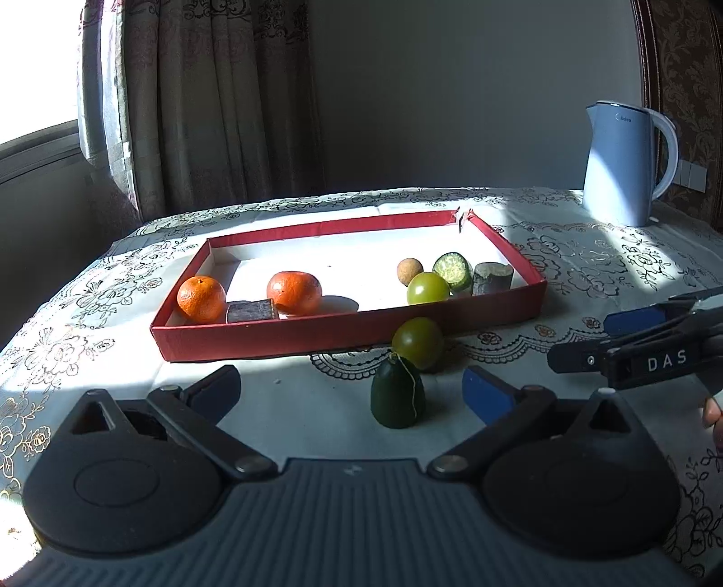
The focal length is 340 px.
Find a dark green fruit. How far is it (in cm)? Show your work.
Pixel: (397, 382)
Edges: (371, 390), (423, 390)
Size in pixels = 423 - 371 = 52 px
True size ≈ 2.8 cm
Distance = focal length × true size / size in pixels = 340 × 2.8 / 52 = 18.3 cm
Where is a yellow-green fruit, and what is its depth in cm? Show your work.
Pixel: (418, 341)
Edges: (400, 326), (441, 355)
Size in pixels = √((441 - 400)² + (355 - 326)²) = 50 px
True size ≈ 3.2 cm
Distance = focal length × true size / size in pixels = 340 × 3.2 / 50 = 21.8 cm
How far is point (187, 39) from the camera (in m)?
0.61
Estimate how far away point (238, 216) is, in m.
0.55
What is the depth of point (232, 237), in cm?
37.7
